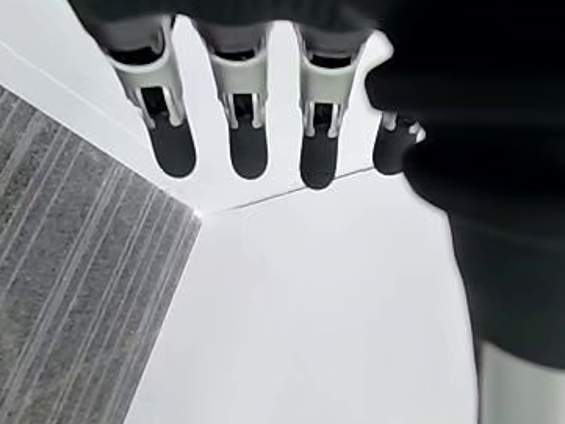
Query: Give the depth of the spot at <160, 121> relative to the camera.
Result: 16.8 centimetres
Query: What depth would a depth sensor at the camera report for the spot at <393, 61>?
Result: 6.3 centimetres
Query: 3 centimetres — is the spot at <545, 215> closer than that to the camera? (yes/no)
Result: No
Query: the depth at the spot at <39, 313>?
Result: 66.4 centimetres
Query: Quick sanity check: the spot at <396, 323> more than 20 centimetres out from the camera? (yes/no)
Result: Yes
Query: ok so the spot at <417, 277> and the spot at <104, 144>, which one is further away from the camera in this shot
Result: The spot at <104, 144>
